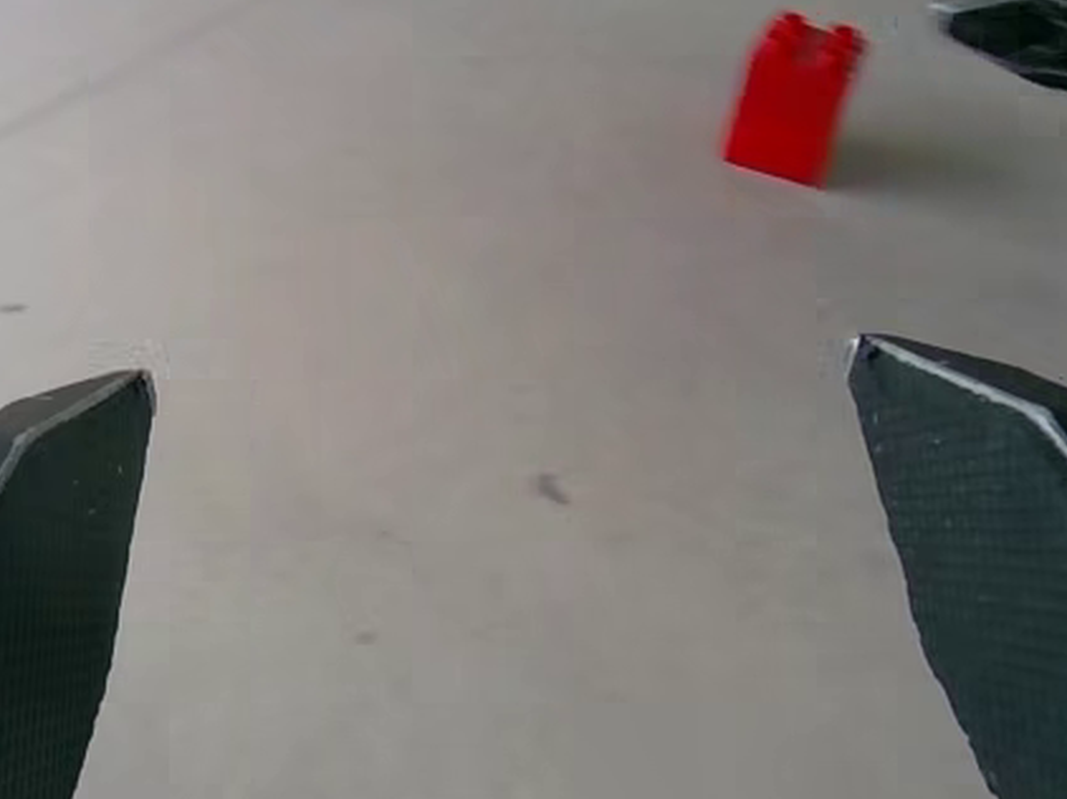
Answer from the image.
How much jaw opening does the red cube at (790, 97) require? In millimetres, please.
The red cube at (790, 97): about 31mm.
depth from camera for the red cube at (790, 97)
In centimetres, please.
The camera is 30.0cm from the red cube at (790, 97).
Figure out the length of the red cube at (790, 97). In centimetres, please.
I'd say 4.8cm.
